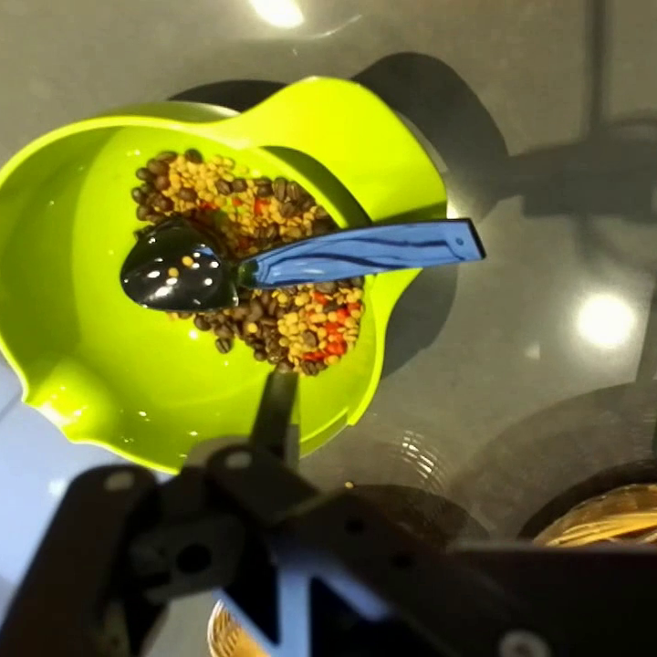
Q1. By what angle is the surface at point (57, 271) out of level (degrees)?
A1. 75

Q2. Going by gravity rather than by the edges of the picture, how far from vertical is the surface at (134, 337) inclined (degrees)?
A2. 41

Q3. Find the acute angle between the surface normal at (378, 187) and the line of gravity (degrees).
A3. 20

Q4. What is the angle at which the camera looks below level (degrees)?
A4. 54

